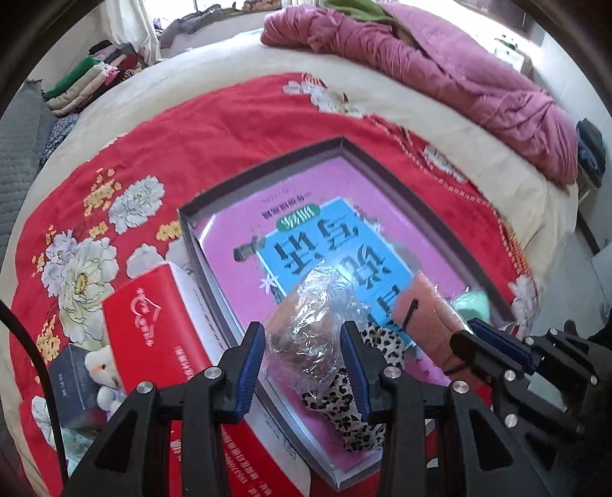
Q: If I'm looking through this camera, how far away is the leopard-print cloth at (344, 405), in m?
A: 0.140 metres, roughly.
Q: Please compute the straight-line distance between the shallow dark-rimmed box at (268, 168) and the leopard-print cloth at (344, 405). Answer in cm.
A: Around 25.2 centimetres, point to point.
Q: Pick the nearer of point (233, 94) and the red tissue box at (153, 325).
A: The red tissue box at (153, 325) sits closer.
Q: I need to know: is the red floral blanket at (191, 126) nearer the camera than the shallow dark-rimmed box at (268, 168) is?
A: No.
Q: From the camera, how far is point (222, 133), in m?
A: About 0.337 metres.
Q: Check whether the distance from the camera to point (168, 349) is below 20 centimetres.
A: Yes.
